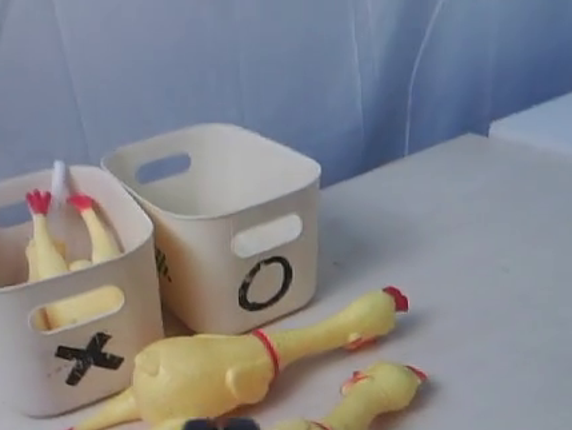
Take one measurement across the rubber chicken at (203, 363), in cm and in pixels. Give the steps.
Actual size: about 7.0 cm
Edges: (188, 337), (229, 410)
Apparent size = sqrt((229 - 188)^2 + (410 - 337)^2) = 84 px
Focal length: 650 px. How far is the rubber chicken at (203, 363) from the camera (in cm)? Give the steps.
Depth = focal length * actual size / apparent size = 650 * 7.0 / 84 = 54.2 cm
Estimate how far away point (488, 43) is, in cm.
120.6
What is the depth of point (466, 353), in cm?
61.9
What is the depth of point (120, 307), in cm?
56.5
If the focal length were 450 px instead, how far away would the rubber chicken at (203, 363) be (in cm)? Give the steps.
Depth = focal length * actual size / apparent size = 450 * 7.0 / 84 = 37.5 cm
